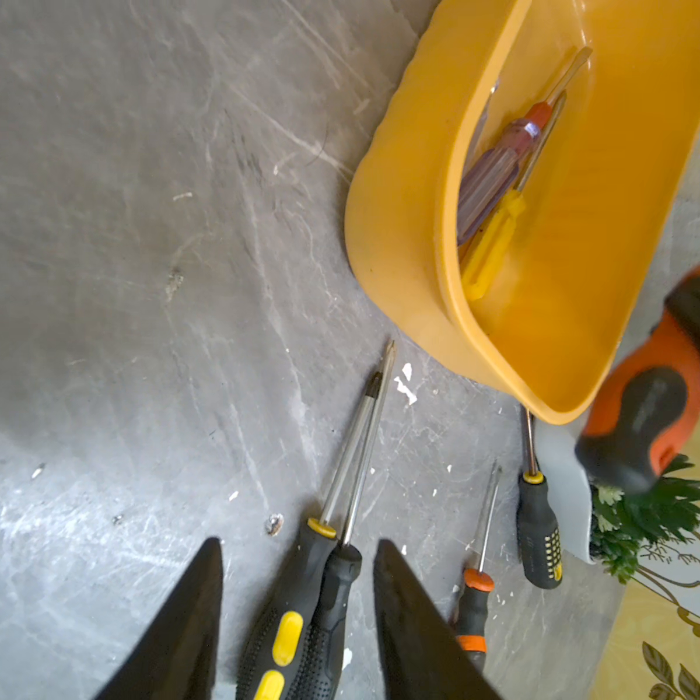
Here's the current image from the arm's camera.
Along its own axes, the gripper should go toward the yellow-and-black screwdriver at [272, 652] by 0.9 centimeters left and 10.0 centimeters down.
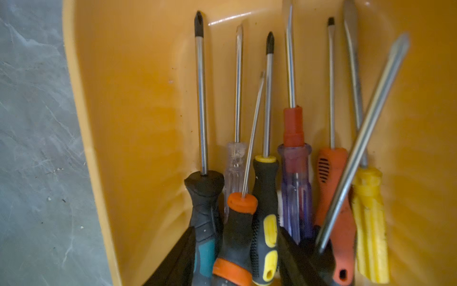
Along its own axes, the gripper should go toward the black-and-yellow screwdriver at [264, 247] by 2.2 centimeters right and 1.6 centimeters down.
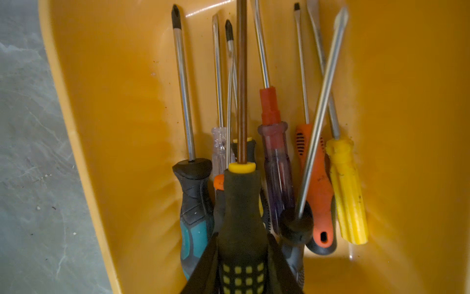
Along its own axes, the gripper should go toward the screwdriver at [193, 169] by 3.1 centimeters left and 2.3 centimeters up.
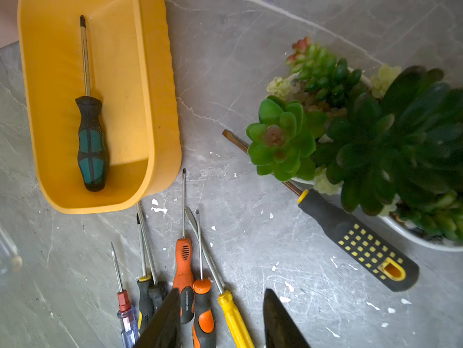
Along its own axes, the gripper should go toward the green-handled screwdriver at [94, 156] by 15.1 centimeters left and 0.1 centimeters up.
